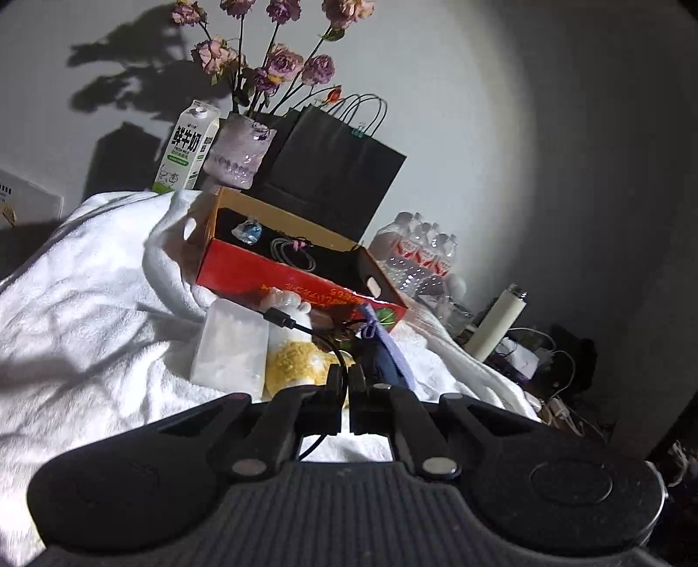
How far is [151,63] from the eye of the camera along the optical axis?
21.91 inches

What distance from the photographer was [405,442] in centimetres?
6.9

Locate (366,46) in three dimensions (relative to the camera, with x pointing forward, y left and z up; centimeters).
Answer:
(62.1, -4.8, 59.5)

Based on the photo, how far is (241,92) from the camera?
0.554 meters

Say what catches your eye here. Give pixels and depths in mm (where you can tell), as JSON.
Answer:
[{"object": "white pouch", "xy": [231, 345], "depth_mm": 289}, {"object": "thin black cable", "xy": [299, 326]}, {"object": "milk carton", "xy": [188, 146], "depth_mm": 537}]

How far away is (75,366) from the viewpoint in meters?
0.191

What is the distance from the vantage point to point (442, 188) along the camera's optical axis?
2.647 feet

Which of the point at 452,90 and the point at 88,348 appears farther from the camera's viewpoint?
the point at 452,90

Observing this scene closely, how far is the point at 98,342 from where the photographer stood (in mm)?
227

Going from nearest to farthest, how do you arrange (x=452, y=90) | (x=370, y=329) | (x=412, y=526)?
(x=412, y=526) < (x=370, y=329) < (x=452, y=90)

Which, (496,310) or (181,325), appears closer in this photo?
(181,325)

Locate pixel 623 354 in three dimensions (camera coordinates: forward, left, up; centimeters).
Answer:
(106.8, -126.5, -28.4)

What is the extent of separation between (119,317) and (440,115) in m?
0.808

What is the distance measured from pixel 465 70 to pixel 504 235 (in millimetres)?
495

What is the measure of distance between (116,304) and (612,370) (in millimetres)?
1705

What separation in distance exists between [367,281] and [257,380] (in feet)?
1.229

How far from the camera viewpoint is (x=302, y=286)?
0.433 meters

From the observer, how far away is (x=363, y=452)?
30.0cm
